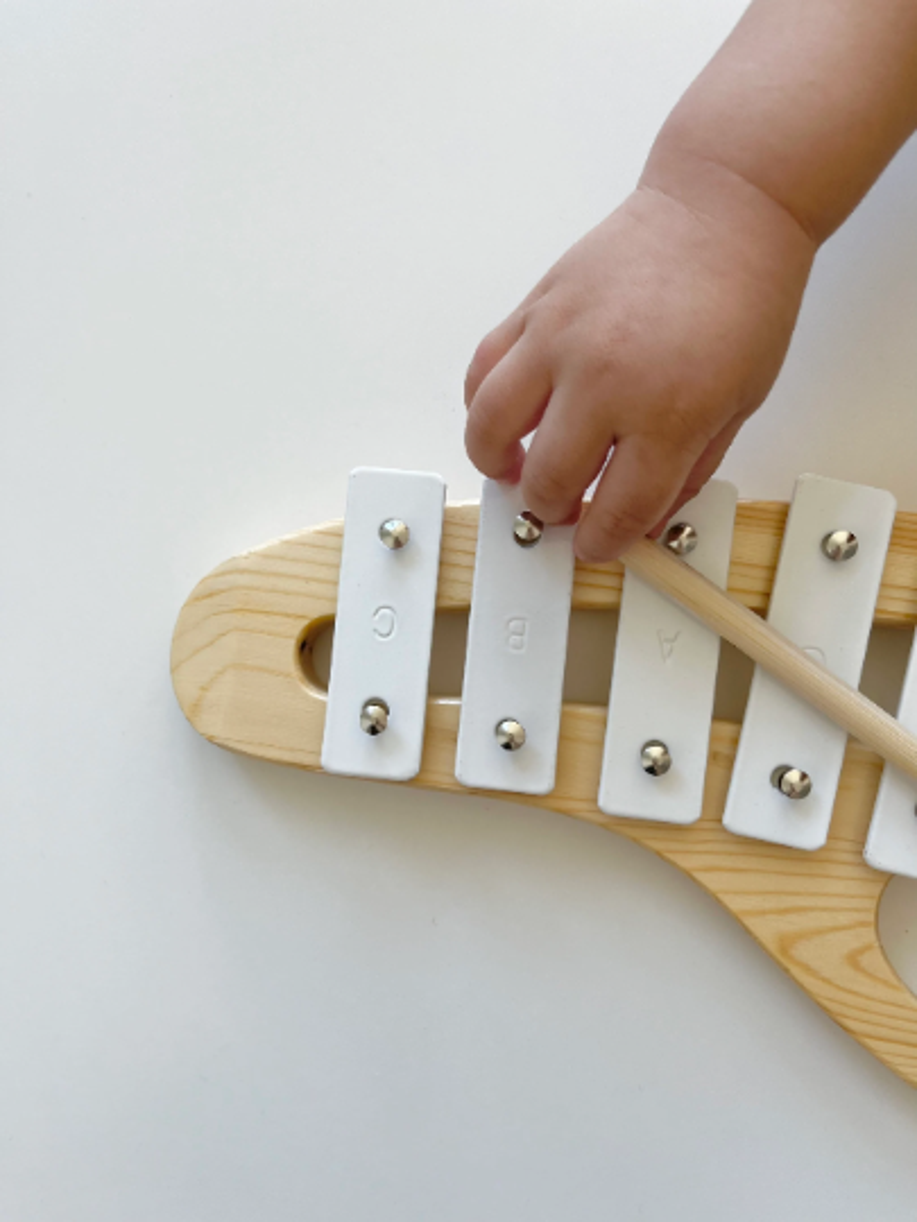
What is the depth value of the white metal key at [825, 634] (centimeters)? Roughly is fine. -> The white metal key at [825, 634] sits about 32 cm away.
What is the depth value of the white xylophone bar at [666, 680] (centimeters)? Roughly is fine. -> The white xylophone bar at [666, 680] sits about 32 cm away.
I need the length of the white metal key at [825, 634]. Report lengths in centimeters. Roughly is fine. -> Approximately 8 cm.
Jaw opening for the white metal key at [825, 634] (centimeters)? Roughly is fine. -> 2 cm, roughly.
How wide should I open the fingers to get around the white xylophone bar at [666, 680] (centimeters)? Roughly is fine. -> I'd estimate 2 cm.
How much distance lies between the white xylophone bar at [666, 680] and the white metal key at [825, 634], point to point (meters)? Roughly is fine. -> Looks like 0.04 m.
